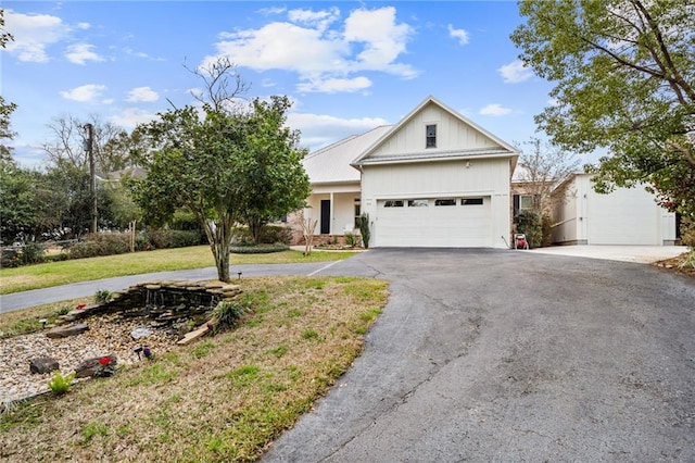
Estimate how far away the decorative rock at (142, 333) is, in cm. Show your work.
Opposite edges: (130, 335), (151, 331)
Actual size ≈ 38.7 cm
Size in pixels = √((151 - 130)² + (335 - 331)²) = 21 px
Focal length ≈ 370 px
Distance from the camera = focal length × actual size / size in pixels = 370 × 38.7 / 21 = 681.9 cm
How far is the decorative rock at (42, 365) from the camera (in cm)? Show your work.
Opposite edges: (29, 367), (59, 364)
Actual size ≈ 41.1 cm
Size in pixels = √((59 - 29)² + (367 - 364)²) = 30 px
Distance from the camera = focal length × actual size / size in pixels = 370 × 41.1 / 30 = 506.9 cm
